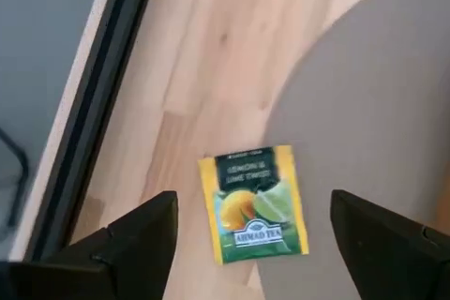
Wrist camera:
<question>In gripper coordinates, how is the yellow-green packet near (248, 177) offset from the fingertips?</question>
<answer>Right: 0.3 cm, down: 3.2 cm and forward: 9.4 cm.</answer>
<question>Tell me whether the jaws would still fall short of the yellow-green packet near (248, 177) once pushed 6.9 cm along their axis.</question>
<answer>Yes.</answer>
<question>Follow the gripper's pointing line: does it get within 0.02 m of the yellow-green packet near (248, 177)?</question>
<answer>No.</answer>
